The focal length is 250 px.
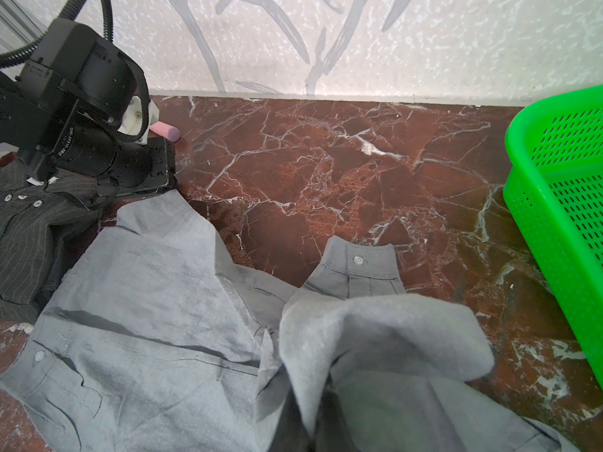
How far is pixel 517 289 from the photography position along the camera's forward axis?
28.5cm

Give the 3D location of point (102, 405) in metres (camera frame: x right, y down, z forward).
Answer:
(-0.232, 0.196, 0.301)

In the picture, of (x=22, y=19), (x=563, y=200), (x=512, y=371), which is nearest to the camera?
(x=512, y=371)

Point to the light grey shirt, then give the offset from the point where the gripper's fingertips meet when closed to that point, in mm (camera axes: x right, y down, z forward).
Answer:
(152,313), offset (-205, 61, 259)

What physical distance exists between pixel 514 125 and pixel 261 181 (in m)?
0.334

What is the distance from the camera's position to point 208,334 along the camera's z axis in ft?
1.054

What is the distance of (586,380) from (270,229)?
1.247 ft

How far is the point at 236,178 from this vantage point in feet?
1.424

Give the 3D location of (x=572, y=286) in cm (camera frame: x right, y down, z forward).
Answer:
(25.6, 5.3, 23.3)

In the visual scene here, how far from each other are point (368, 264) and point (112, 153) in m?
0.317

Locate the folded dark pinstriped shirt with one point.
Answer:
(14,242)

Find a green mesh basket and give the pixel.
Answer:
(600, 196)

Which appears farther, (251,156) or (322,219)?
(251,156)

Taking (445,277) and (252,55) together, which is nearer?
(445,277)

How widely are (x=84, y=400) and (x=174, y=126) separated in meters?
0.440

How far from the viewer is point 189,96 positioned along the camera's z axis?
0.557m

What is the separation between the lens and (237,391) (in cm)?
28.4

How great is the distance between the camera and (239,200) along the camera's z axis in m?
0.414

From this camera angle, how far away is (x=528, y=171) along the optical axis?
0.239 m

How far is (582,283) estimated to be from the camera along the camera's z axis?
19.9 centimetres
